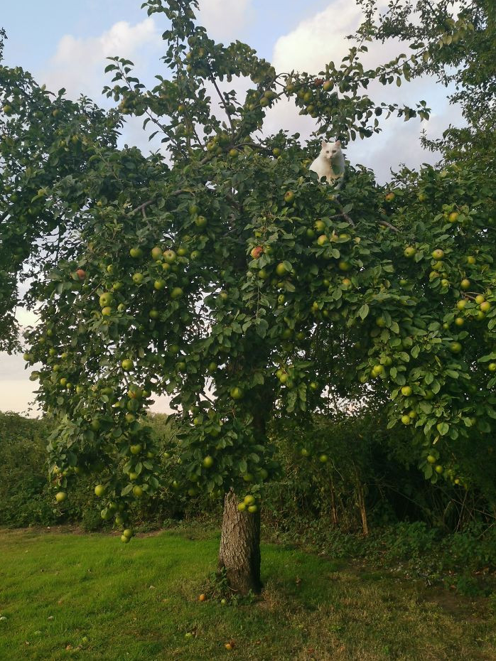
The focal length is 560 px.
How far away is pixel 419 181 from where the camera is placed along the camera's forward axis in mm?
4792

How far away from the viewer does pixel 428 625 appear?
510 cm

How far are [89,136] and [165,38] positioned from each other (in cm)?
158

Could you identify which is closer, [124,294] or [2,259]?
[124,294]

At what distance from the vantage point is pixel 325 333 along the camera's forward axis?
16.3 ft

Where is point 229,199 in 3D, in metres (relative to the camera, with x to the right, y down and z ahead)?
(-0.15, -1.09, 4.64)

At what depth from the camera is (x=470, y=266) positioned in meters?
3.95

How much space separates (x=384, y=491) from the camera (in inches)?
330

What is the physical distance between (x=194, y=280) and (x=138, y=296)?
0.45m

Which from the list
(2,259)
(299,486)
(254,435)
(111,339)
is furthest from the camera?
(299,486)

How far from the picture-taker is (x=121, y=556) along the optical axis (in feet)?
24.5

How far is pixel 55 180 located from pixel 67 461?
2800 mm

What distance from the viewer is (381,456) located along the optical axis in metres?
8.24

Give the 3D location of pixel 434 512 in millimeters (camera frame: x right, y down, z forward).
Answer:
(2606, 2546, 7806)

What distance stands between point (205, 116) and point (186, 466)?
4.07 m

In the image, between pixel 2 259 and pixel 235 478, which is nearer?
pixel 235 478

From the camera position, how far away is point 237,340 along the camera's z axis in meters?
3.88

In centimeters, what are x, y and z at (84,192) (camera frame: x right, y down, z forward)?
(-132, -112, 452)

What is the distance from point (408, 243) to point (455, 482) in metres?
2.73

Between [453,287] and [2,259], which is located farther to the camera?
[2,259]

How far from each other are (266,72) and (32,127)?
2.48 metres

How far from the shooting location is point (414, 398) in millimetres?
3426

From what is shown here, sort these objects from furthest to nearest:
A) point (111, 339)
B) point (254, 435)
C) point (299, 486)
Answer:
point (299, 486) > point (254, 435) > point (111, 339)
